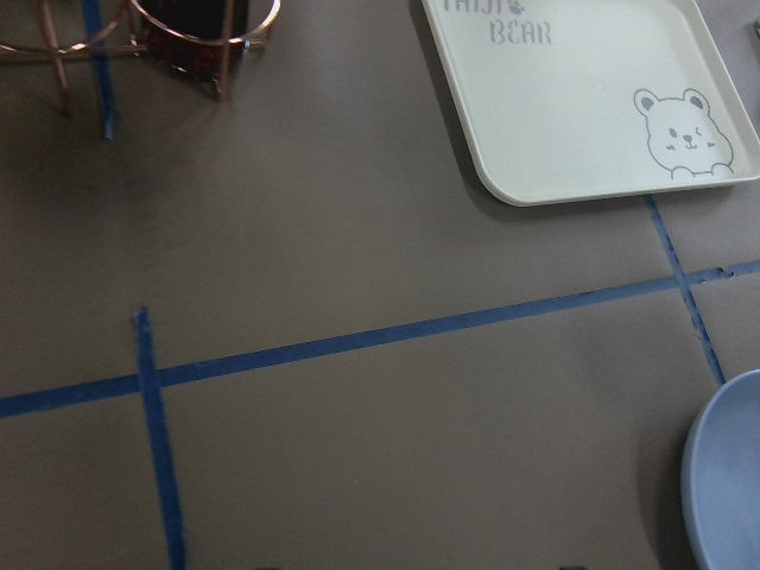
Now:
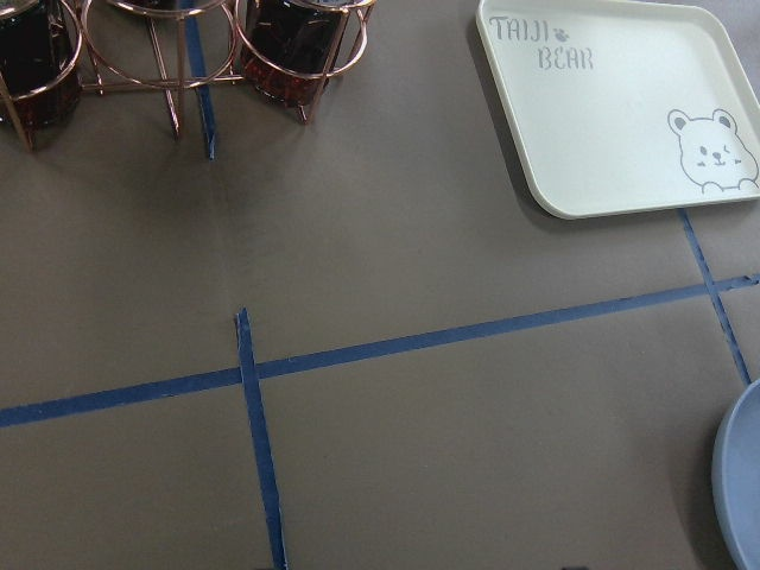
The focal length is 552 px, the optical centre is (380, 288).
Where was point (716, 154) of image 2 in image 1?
[687, 137]
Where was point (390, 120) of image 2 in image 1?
[321, 98]
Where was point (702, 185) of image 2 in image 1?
[671, 170]
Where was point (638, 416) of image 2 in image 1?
[599, 421]
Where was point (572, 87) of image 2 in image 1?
[529, 63]
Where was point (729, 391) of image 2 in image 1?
[701, 392]
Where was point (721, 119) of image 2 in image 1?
[692, 99]
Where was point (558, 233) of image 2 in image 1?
[510, 221]
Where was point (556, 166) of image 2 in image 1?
[509, 149]
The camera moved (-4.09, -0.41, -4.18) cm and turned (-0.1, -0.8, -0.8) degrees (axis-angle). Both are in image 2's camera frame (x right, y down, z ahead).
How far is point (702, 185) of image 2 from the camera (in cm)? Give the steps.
Match in image 1: (671, 170)
Lens distortion: small
Without the rotation = (671, 170) rotated by (0.1, 0.8, 0.8) degrees = (683, 172)
Shift in x = 683 − 702 = -19 px
Pixels from centre = 683 − 380 = 303 px
Depth = (focal length × move right − pixels from centre × move ahead) / shift = (552 × (-4.09) − 303 × (-4.18)) / (-19) = (-2257.68 − (-1266.54)) / (-19) = -991.14 / (-19) = 52.2 cm
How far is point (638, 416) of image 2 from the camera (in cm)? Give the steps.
Match in image 1: (599, 421)
Lens distortion: small
Without the rotation = (599, 421) rotated by (0.1, 0.8, 0.8) degrees = (606, 424)
Shift in x = 606 − 638 = -32 px
Pixels from centre = 606 − 380 = 226 px
Depth = (focal length × move right − pixels from centre × move ahead) / shift = (552 × (-4.09) − 226 × (-4.18)) / (-32) = (-2257.68 − (-944.68)) / (-32) = -1313 / (-32) = 41.0 cm
